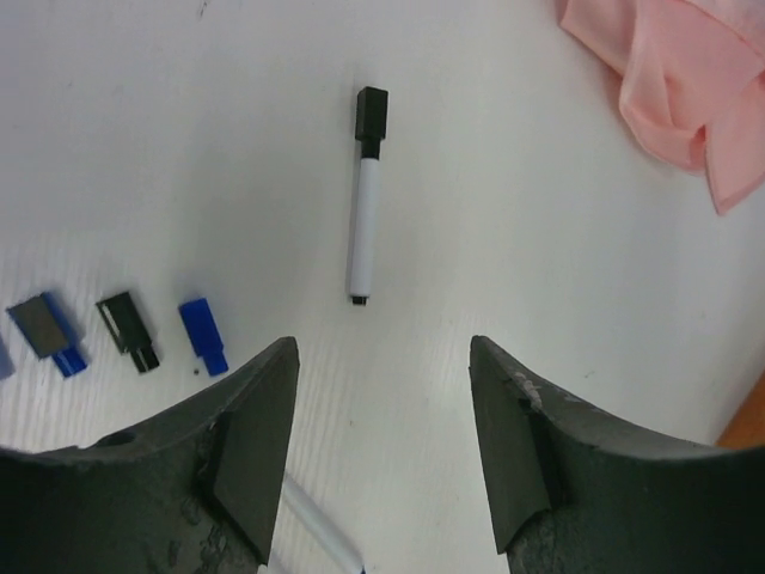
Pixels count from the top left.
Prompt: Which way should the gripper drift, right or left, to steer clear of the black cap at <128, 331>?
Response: right

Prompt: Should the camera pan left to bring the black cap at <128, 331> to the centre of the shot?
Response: yes

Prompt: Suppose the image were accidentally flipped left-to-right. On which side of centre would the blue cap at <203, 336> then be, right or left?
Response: right

